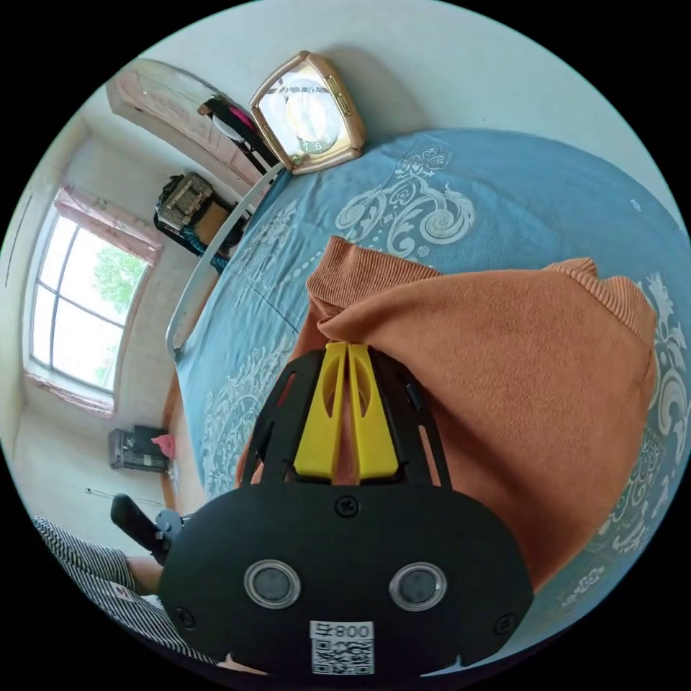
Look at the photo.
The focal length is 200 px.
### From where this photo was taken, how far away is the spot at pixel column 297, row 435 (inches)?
Its depth is about 2.7 in.

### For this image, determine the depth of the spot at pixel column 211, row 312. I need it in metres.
About 0.463 m from the camera.

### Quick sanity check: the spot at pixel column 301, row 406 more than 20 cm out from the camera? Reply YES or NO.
NO

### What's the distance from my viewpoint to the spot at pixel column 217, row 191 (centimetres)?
Around 104.5 cm.

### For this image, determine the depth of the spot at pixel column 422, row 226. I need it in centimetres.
About 17.9 cm.

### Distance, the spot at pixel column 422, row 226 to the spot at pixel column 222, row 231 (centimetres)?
Estimated: 56.8 cm.

